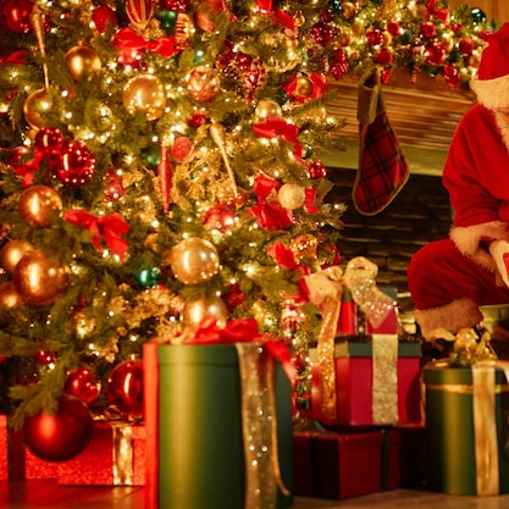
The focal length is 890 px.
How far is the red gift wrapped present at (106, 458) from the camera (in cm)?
203.3
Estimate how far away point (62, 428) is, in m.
1.93
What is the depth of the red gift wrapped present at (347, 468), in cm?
178.4
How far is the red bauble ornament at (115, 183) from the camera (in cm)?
217.0
